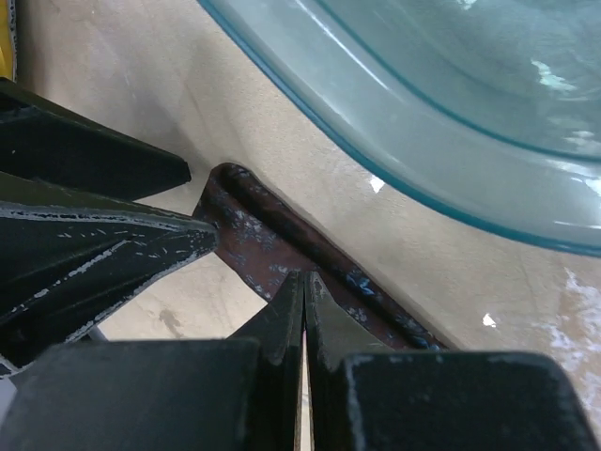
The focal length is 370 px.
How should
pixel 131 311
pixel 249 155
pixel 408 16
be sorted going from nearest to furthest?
pixel 408 16
pixel 249 155
pixel 131 311

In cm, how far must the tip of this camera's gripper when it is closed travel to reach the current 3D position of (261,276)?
2.6

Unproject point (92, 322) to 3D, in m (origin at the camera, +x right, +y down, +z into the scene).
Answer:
(-0.078, 0.033, 0.132)

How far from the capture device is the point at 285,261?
16.0 centimetres

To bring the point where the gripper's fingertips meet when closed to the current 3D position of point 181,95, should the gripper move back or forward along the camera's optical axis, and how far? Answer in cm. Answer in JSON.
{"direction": "forward", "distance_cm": 2.5}

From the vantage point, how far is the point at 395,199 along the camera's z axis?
151 mm

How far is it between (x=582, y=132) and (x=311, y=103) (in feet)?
0.33

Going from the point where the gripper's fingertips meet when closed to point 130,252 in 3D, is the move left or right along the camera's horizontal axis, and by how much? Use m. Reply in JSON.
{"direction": "left", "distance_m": 0.062}

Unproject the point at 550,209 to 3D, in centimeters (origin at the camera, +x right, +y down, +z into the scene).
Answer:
(4.1, -0.4, 6.2)

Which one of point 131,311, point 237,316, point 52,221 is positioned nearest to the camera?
point 52,221

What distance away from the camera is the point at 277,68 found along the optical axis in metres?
0.07

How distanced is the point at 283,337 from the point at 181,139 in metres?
0.14

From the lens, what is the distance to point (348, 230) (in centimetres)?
16.4

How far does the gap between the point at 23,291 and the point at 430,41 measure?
0.514ft

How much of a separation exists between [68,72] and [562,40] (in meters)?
0.23

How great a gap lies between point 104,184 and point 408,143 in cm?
14.7

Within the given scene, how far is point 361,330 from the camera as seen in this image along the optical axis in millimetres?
82

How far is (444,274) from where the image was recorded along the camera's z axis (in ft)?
0.50

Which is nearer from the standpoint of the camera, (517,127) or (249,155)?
(517,127)

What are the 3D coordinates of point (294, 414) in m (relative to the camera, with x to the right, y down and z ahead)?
(-0.002, 0.031, 0.062)

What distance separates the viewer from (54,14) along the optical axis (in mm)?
189

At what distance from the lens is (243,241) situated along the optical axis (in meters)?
0.17

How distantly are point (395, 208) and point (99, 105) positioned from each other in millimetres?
166

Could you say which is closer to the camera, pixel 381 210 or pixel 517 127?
pixel 517 127

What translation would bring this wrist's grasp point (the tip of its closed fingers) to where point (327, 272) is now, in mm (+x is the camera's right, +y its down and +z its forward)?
(10, 0, 12)

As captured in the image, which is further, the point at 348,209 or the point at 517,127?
the point at 348,209

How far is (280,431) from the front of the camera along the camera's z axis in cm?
6.2
